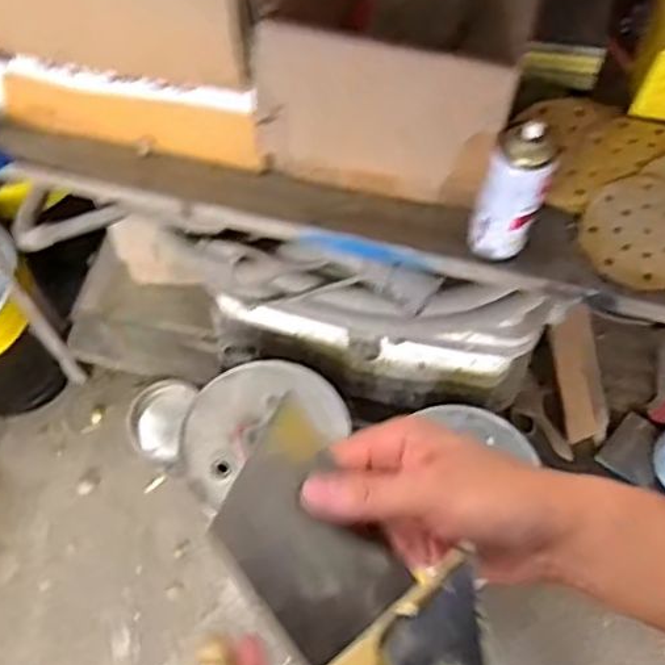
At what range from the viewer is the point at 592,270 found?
92.0 cm

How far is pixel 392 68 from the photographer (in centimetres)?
76.5

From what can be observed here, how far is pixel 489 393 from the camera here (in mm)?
1239

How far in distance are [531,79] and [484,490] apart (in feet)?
2.508

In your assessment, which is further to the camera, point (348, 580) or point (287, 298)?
point (287, 298)

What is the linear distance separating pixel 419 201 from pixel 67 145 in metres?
0.438

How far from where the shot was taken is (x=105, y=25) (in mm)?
830

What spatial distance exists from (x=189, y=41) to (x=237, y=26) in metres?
0.057

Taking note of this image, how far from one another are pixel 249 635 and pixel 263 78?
0.603 metres

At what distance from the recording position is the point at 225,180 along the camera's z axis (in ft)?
3.231

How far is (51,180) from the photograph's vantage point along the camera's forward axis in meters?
0.964

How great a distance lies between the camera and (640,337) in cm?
138.8

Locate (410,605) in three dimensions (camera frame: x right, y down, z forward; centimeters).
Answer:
(2.9, 10.1, 27.8)

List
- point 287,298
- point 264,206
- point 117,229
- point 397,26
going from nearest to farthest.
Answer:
point 397,26
point 264,206
point 287,298
point 117,229

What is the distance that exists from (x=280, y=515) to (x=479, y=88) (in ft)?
1.738

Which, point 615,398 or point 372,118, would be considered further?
point 615,398

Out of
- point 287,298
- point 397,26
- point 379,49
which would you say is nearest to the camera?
point 379,49

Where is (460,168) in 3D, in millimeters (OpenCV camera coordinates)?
(133, -166, 843)

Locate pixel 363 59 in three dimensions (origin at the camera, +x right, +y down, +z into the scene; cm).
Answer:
(2.8, -25.1, 76.6)

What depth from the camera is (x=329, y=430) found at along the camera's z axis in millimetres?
1203

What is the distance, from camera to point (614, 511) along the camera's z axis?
34.4 centimetres

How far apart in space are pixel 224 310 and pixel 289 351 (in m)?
0.131

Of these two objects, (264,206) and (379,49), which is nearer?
(379,49)
